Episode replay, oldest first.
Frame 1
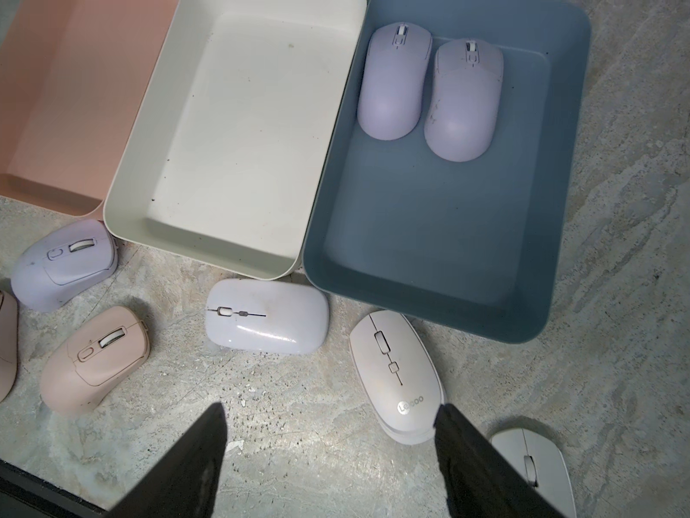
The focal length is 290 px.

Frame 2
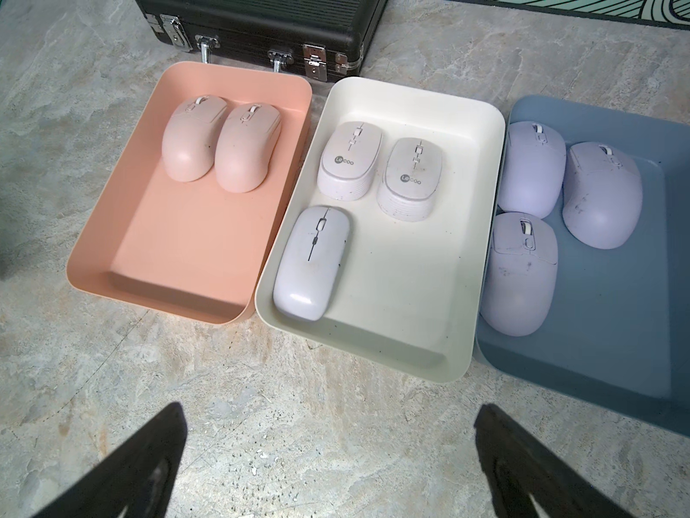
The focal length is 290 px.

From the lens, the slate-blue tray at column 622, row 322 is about 0.272 m away.
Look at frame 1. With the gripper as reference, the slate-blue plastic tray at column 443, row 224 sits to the right.
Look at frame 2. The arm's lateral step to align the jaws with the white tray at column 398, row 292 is 0.073 m right.
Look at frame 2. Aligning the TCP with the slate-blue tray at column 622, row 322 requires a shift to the right.
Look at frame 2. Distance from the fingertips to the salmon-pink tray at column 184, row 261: 0.275 m.
